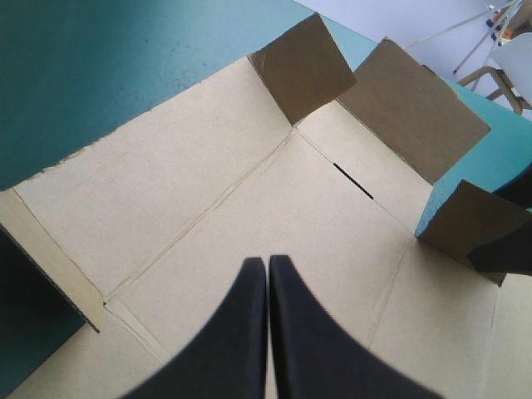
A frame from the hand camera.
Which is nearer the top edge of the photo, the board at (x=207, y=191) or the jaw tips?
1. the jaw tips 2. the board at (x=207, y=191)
2.
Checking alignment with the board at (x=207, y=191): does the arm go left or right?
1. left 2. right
1.
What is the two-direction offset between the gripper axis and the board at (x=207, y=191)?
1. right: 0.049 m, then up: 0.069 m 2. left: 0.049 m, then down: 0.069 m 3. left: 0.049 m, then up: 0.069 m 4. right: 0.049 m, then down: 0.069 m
2.
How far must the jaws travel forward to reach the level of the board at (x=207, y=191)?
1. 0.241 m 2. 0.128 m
1.
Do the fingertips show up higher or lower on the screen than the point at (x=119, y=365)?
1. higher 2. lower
1.
